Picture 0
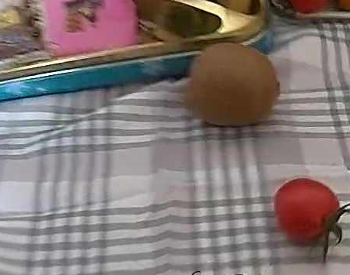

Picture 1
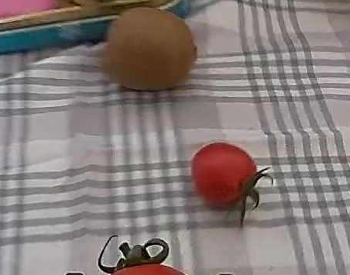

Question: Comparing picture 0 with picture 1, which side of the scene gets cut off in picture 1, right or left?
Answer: left

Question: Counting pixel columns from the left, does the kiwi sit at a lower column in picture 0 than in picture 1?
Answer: no

